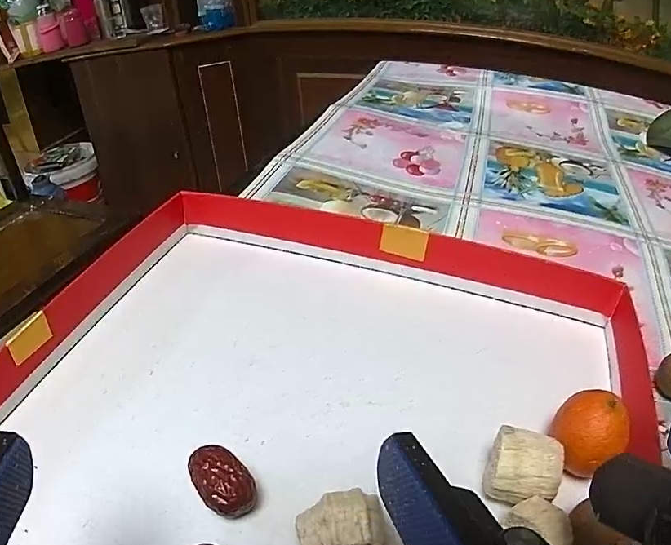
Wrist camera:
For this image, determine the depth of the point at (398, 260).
Approximately 10.5 inches.
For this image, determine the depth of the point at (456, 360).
Approximately 8.7 inches.
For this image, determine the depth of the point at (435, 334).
Approximately 9.3 inches.
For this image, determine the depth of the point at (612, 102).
Approximately 21.3 inches.
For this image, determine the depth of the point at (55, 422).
Approximately 7.0 inches.
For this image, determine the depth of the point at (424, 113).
Approximately 20.2 inches.
